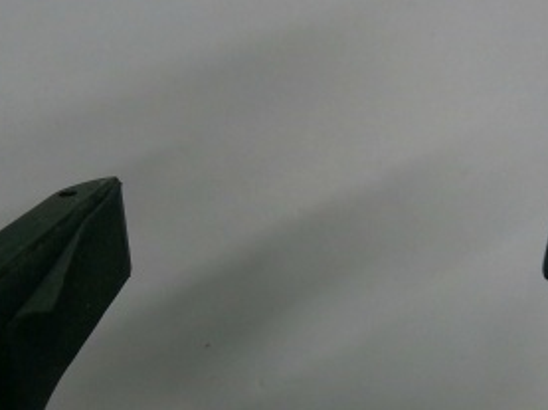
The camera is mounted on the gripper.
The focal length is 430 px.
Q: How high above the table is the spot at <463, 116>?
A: It's 0.0 inches up.
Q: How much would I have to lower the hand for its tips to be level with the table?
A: I'd estimate 1.4 inches.
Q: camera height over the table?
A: The camera is at 5.7 inches.
